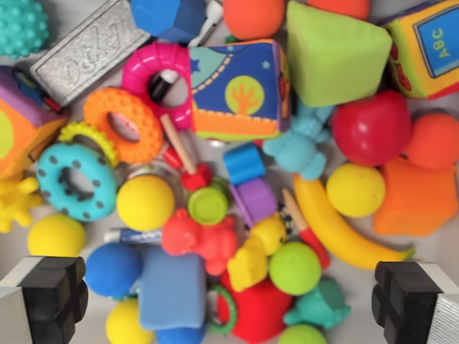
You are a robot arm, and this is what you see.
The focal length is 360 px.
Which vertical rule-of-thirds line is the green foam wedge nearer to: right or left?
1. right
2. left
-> 1
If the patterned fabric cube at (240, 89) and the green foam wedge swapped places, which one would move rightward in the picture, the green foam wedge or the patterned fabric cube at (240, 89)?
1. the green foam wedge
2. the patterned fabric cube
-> 2
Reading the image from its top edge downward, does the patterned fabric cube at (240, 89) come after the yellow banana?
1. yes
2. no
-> 2
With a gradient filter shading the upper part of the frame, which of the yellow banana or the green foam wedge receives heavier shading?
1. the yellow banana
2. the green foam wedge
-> 2
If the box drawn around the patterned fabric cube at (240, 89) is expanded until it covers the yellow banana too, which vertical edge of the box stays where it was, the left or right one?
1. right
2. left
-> 2
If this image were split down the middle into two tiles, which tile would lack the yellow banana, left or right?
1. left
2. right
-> 1
